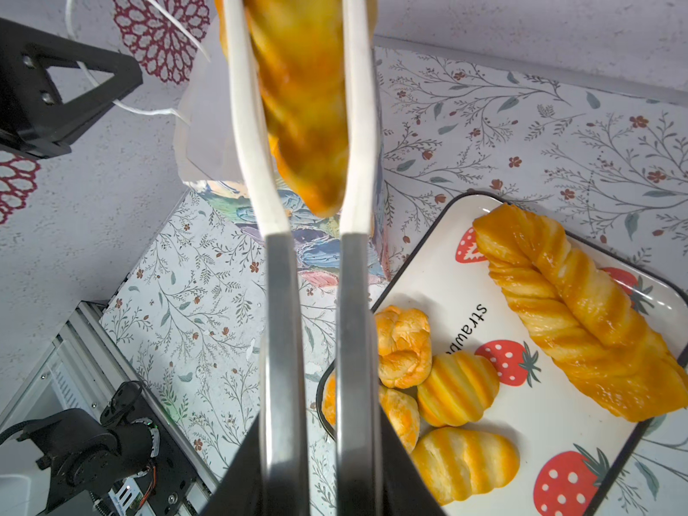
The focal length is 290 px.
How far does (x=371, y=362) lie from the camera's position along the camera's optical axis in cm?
6.7

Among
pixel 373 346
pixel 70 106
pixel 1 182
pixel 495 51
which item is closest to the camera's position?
pixel 373 346

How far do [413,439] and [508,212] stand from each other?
0.868 ft

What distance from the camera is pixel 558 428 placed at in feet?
1.05

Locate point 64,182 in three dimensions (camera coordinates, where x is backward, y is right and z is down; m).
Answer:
(-0.443, -0.468, -0.118)

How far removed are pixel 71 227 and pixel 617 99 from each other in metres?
0.87

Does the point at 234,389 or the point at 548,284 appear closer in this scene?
the point at 548,284

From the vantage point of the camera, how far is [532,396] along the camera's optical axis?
13.16 inches

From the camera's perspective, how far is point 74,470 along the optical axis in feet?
0.96

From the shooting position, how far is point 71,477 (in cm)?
29.0

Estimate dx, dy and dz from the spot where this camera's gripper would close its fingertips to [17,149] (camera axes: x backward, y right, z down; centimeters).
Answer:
(-9.0, -22.3, -12.0)

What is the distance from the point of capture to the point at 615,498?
29.9 centimetres

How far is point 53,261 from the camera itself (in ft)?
1.56

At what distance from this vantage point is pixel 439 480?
11.83 inches

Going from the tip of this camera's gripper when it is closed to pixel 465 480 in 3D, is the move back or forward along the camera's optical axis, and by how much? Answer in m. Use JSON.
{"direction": "forward", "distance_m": 0.201}

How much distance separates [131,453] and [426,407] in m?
0.39

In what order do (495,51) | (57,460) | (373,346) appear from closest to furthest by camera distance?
(373,346) < (57,460) < (495,51)

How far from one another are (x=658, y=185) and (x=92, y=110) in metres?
0.58

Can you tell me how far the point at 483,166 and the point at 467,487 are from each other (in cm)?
36.8

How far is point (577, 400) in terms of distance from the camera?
325 mm

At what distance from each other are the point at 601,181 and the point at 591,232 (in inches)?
2.64

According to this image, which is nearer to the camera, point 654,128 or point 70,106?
point 70,106

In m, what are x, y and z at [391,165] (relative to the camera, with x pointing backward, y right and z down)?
(-0.466, 0.073, -0.139)

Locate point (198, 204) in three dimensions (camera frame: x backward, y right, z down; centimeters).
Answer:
(-54.3, -28.7, -9.8)

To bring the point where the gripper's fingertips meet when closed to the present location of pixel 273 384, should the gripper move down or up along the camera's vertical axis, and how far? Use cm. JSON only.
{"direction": "up", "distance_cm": 2.2}

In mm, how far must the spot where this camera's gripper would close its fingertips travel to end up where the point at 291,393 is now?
38
